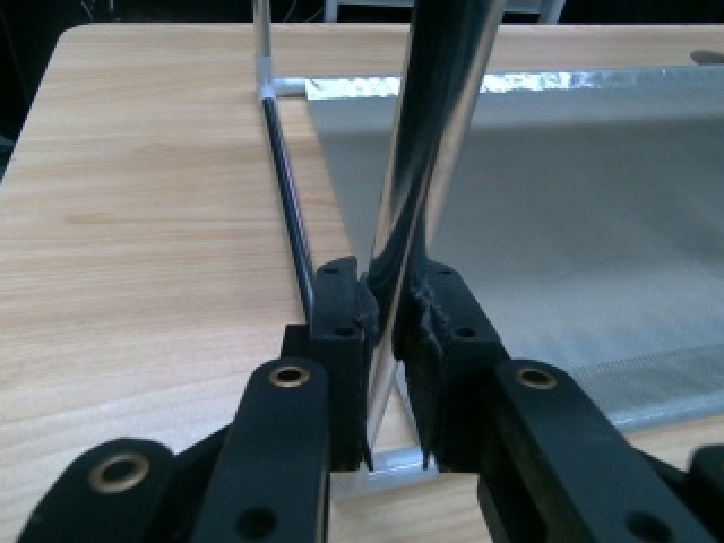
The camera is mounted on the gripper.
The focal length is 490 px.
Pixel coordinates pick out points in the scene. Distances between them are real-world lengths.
distance from pixel [39, 256] to pixel [713, 311]:
31.1 centimeters.
distance from pixel [709, 356] to pixel [87, 265]:
27.4 centimeters.
distance from pixel [709, 376] to pixel [227, 252]:
21.4 centimeters.
pixel [709, 376] depth estimate:
21.1 centimeters.
distance from camera to pixel [143, 428]:
16.5 centimeters.
sensor-to-pixel [227, 252] distance:
22.5 centimeters.
pixel [87, 265] camera depth:
20.9 centimeters.
